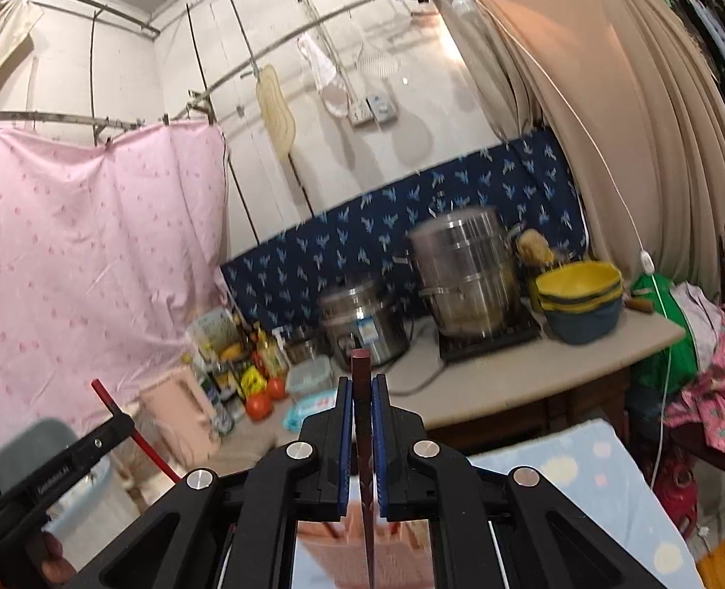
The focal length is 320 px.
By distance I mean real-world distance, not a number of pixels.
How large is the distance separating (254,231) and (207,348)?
57.9 centimetres

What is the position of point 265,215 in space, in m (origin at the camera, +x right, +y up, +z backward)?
(-0.419, 0.344, -1.336)

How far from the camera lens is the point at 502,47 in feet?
2.639

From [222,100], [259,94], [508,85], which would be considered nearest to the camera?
[508,85]

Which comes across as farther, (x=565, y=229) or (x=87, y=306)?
(x=565, y=229)

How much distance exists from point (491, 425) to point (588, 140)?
92.9 cm

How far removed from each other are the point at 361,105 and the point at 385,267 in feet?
2.129

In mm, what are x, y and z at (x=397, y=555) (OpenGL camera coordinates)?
(38, -283, -264)

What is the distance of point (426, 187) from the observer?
106.9cm

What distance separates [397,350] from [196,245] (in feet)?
2.846

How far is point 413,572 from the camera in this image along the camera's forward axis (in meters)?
0.272

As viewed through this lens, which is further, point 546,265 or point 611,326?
point 546,265

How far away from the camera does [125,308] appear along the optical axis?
31.82 inches

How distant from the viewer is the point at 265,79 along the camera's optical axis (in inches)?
37.77

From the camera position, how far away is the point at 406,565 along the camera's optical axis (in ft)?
0.882

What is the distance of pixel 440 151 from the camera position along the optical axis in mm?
1138

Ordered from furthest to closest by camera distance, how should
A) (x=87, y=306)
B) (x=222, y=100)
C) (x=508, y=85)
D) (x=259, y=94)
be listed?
(x=222, y=100), (x=259, y=94), (x=508, y=85), (x=87, y=306)

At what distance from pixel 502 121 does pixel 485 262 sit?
0.663 meters

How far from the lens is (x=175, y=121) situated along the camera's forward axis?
1.032 m

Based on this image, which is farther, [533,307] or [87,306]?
[533,307]

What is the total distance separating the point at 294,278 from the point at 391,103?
80.8 cm

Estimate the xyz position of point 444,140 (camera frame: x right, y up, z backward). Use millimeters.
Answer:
(314, 597, -1124)

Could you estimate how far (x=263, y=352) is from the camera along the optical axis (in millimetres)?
1152
